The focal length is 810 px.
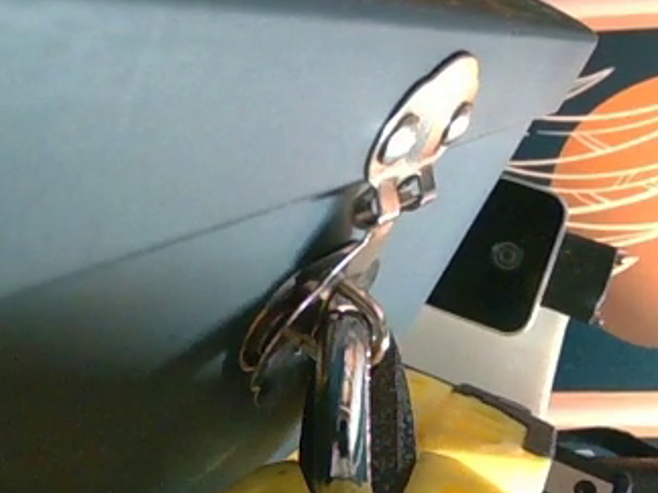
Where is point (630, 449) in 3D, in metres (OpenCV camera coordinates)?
(0.114, 0.076, 0.305)

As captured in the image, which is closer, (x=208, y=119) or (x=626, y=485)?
(x=208, y=119)

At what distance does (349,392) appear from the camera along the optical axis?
0.09 m

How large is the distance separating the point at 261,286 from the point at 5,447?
32 millimetres

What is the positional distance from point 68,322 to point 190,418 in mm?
32

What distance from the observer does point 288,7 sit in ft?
0.21

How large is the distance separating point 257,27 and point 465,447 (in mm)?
108

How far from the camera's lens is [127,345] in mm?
72

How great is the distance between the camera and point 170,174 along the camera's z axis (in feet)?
0.21

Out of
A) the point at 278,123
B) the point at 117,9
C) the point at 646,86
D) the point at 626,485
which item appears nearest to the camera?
the point at 117,9

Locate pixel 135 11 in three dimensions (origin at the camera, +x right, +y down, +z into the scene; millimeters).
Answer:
(-12, -15, 51)

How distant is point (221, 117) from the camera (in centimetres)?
6.4

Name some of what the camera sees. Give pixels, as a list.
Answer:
- thin ring (280, 331)

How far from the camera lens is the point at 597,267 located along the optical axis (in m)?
0.23

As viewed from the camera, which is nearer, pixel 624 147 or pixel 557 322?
pixel 557 322

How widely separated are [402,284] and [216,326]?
0.06 meters

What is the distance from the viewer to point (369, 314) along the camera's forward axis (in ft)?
0.31

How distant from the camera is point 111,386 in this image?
2.89 inches
